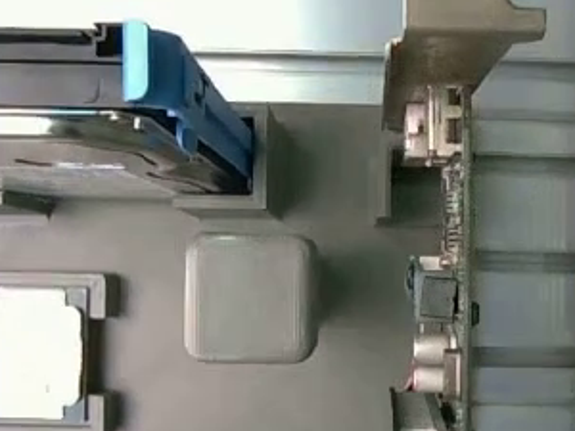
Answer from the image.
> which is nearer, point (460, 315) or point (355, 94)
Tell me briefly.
Point (460, 315), by the look of it.
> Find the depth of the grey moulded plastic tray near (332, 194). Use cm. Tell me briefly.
Depth: 30.8 centimetres.
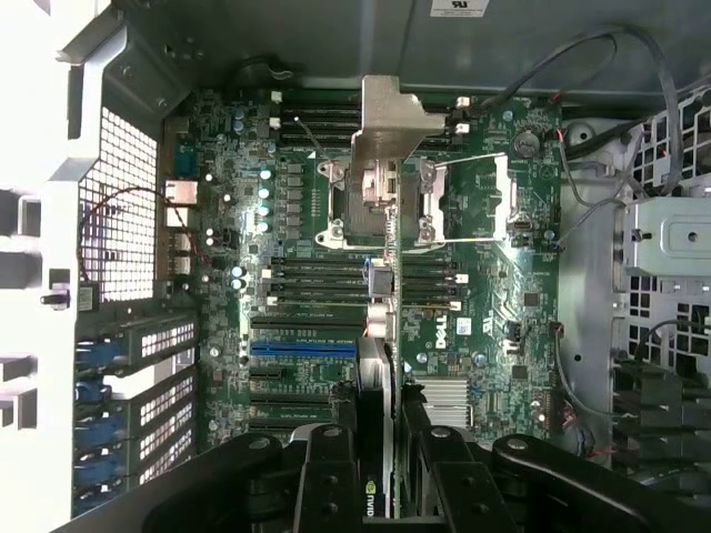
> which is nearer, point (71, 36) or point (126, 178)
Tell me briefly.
Point (71, 36), by the look of it.
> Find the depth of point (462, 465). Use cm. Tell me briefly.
Depth: 9.2 centimetres.
